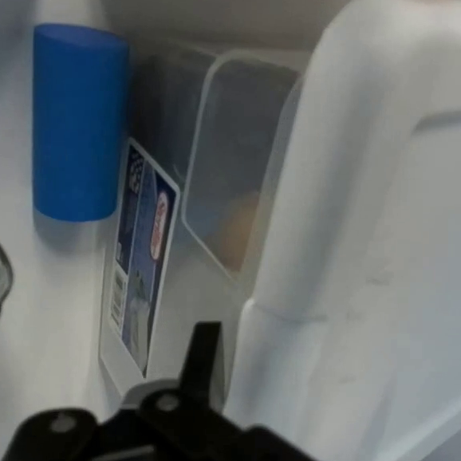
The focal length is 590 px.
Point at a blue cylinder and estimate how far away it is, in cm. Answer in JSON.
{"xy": [80, 54], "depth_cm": 18.5}
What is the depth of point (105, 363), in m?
0.287
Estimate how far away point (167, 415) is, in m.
0.110
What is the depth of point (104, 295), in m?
0.270
